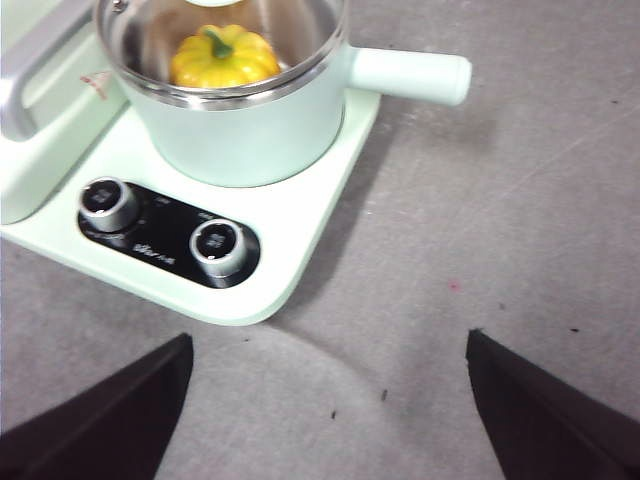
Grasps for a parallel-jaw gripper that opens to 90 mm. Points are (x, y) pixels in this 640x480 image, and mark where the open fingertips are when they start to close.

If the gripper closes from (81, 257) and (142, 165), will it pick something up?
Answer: No

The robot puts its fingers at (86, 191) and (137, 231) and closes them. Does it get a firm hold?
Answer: Yes

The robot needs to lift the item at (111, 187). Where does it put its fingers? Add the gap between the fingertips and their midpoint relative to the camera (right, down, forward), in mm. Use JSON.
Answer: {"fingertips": [[83, 237], [140, 184]], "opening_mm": 52, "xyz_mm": [-148, -19, 312]}

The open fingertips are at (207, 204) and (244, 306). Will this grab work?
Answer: No

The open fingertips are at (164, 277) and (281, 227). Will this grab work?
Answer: Yes

